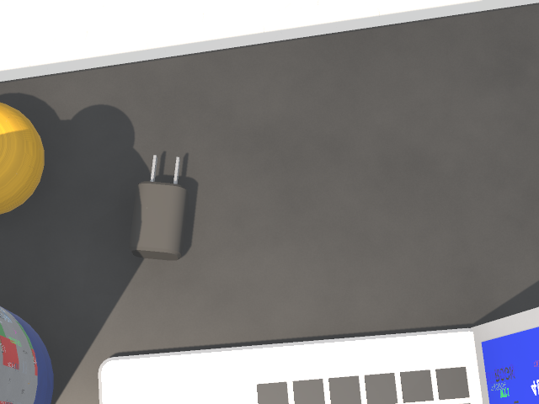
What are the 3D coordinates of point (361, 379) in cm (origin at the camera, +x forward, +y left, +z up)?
(51.6, -4.9, -9.4)

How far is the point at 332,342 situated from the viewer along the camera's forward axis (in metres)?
0.52

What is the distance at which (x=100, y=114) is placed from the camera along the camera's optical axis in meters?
0.56

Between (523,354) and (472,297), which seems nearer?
(523,354)

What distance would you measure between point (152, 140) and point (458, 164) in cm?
17.5

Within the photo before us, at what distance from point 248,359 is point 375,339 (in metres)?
0.07

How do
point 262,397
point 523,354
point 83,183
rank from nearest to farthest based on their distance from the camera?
1. point 523,354
2. point 262,397
3. point 83,183

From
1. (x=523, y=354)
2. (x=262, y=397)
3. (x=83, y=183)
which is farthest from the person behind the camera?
(x=83, y=183)

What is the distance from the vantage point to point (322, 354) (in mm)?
519

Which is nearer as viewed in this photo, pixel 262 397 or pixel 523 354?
pixel 523 354

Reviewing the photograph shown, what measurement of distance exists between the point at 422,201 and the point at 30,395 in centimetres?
23.6

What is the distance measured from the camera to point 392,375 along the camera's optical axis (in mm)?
516

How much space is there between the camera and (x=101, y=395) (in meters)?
0.51

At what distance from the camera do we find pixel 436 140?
56.2 centimetres

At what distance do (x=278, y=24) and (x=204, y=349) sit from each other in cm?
81.2

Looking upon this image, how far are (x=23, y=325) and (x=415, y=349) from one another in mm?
205

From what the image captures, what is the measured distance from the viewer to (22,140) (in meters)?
0.51

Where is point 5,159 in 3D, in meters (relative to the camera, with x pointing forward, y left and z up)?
(0.500, 0.135, 0.022)

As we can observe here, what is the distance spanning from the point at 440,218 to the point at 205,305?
0.461ft

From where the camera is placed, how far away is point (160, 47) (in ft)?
4.14

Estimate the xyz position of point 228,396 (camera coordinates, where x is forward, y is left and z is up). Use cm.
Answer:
(51.3, 2.1, -10.2)

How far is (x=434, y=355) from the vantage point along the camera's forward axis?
520 mm
